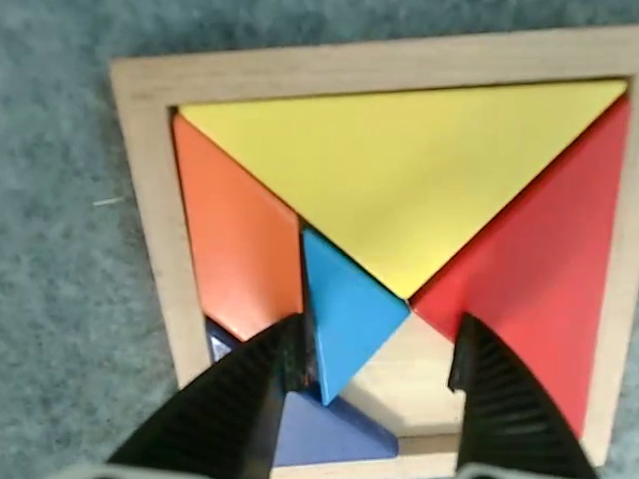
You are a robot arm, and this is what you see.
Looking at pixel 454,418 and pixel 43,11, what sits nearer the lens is pixel 43,11.
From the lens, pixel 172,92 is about 4 inches away.
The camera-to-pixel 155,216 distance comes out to 4 inches.
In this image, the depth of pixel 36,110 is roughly 4 inches.
